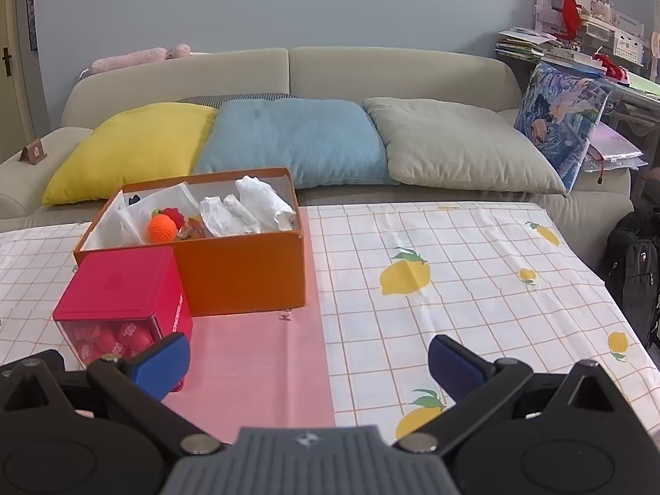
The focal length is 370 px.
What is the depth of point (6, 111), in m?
2.06
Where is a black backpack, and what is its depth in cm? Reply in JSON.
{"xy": [628, 264], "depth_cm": 69.4}
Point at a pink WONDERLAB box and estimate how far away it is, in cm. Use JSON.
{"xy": [124, 300], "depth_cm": 32.9}
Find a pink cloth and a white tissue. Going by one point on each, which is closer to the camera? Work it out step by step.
Pink cloth: at (157, 54), depth ≈ 132.5 cm
White tissue: at (256, 195), depth ≈ 49.6 cm
Depths: 49.6 < 132.5
Answer: white tissue
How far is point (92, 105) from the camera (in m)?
1.26
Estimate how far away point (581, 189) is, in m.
0.82
